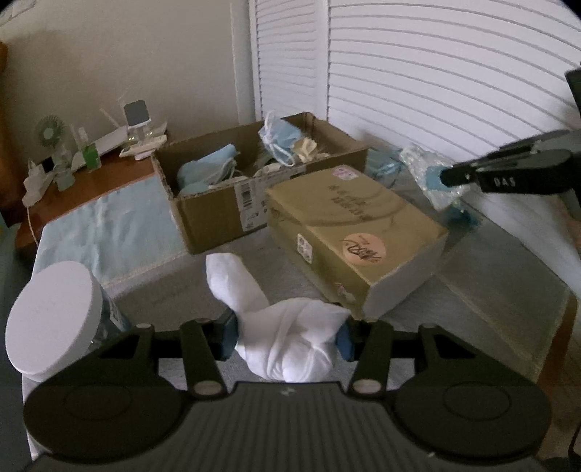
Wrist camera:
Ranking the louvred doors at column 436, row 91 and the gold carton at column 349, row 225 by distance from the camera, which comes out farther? The louvred doors lies farther out.
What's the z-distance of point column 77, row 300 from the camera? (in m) I'd estimate 0.137 metres.
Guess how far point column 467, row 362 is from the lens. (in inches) The depth is 2.4 inches.
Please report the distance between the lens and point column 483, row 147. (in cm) It's about 27.3 centimetres away.
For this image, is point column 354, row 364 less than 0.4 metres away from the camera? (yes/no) Yes.
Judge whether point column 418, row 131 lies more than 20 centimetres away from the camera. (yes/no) Yes.
